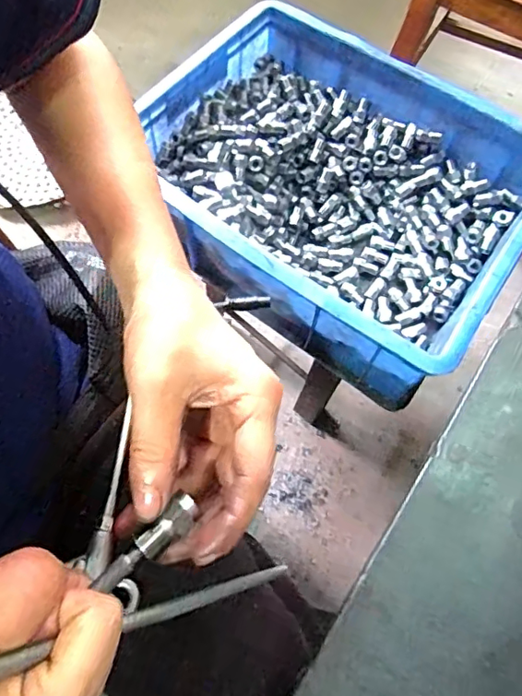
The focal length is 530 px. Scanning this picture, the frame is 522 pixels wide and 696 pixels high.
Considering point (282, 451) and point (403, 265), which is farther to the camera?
point (282, 451)

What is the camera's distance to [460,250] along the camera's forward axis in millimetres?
595

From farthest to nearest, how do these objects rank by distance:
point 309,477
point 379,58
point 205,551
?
1. point 309,477
2. point 379,58
3. point 205,551

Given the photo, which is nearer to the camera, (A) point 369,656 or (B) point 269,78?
(A) point 369,656

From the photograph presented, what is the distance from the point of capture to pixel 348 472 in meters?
0.906

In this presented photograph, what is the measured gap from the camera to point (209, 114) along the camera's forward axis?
58.8cm

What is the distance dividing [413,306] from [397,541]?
336mm

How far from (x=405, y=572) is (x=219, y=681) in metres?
0.136

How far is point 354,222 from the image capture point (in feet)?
2.046

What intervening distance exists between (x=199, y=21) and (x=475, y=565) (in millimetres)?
1519

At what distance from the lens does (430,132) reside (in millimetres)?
586

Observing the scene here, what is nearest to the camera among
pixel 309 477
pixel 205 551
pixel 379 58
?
pixel 205 551

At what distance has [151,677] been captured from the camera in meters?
0.358

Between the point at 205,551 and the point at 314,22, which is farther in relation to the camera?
the point at 314,22

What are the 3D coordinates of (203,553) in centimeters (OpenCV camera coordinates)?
(-2.4, 8.2, 23.3)

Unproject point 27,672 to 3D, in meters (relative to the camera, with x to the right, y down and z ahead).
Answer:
(-0.080, 0.109, 0.199)

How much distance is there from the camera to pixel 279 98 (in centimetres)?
60.1

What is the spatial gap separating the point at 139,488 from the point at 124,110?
8.47 inches

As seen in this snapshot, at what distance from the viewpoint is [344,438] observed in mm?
928

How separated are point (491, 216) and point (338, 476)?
19.30 inches

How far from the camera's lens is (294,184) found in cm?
61.4

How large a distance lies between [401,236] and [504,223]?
0.111 m

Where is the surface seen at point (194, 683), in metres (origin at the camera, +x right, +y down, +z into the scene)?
(-0.040, 0.197, 0.352)
